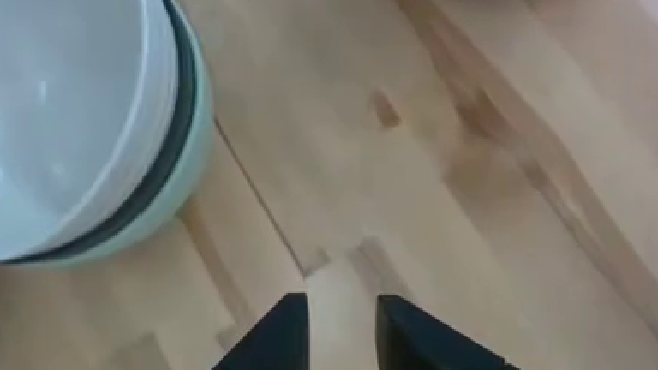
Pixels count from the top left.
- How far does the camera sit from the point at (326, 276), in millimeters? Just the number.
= 288
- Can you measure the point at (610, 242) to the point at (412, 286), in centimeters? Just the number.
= 9.6
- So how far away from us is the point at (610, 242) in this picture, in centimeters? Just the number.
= 27.0
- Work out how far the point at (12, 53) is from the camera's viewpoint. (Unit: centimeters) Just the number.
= 25.6
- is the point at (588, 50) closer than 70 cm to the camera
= yes
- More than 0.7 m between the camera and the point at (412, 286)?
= no
